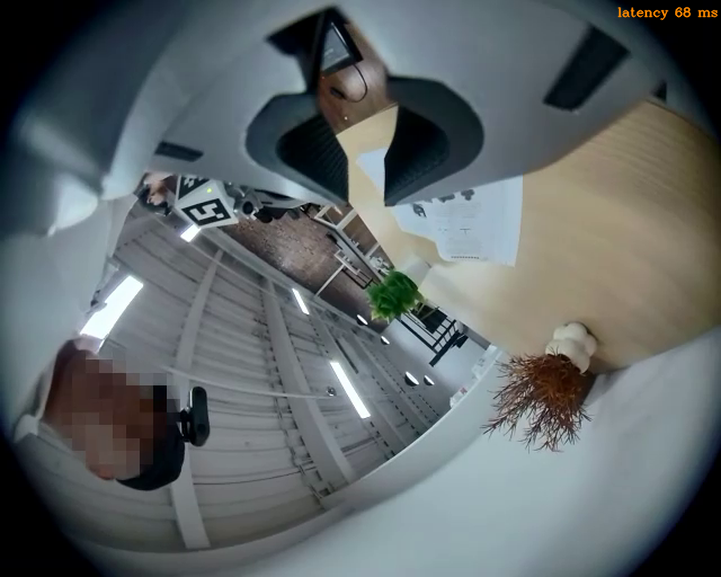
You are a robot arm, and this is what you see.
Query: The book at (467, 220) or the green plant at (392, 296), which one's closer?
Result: the book
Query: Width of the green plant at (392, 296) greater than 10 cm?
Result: yes
